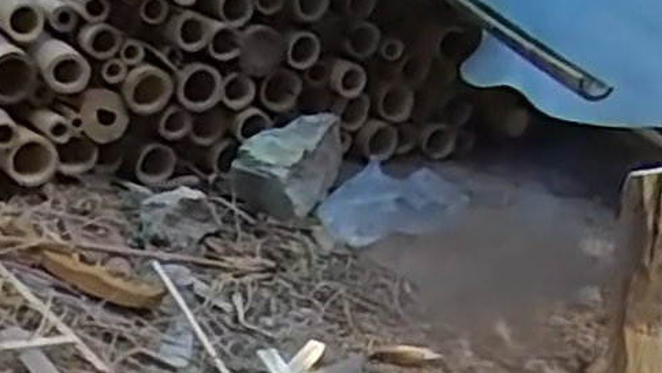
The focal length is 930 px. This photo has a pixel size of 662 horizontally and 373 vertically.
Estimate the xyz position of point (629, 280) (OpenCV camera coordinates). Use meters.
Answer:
(0.076, 0.024, 0.239)

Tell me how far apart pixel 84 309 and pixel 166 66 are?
42.3cm

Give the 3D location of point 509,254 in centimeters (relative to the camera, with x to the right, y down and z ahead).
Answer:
(24.7, 9.5, 130.2)

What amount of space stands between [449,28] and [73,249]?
0.681m

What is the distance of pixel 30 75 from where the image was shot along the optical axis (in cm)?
124.5

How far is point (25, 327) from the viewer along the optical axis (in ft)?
3.328

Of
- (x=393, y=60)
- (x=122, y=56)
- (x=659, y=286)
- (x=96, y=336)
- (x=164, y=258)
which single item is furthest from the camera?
(x=393, y=60)

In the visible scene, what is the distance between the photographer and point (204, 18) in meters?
1.378

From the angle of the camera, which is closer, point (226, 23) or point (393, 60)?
point (226, 23)

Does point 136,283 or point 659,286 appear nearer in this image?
point 659,286

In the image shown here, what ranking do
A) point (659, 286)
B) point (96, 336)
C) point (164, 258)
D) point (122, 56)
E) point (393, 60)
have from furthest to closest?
point (393, 60) > point (122, 56) > point (164, 258) > point (96, 336) > point (659, 286)

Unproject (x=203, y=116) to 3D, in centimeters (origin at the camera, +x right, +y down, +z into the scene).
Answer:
(-19.6, -10.7, 141.1)

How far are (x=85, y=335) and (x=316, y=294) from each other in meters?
0.292

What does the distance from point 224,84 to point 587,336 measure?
0.628 metres

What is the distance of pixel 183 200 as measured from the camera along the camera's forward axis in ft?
4.122

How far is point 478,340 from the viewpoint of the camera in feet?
3.641

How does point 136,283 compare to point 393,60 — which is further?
point 393,60

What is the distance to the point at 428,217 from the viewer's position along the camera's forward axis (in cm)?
135.9

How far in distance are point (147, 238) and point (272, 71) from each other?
1.322ft

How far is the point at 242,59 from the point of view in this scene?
1.428 meters

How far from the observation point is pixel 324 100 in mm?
1489

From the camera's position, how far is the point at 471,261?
1274 millimetres

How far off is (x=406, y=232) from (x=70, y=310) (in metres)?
0.481
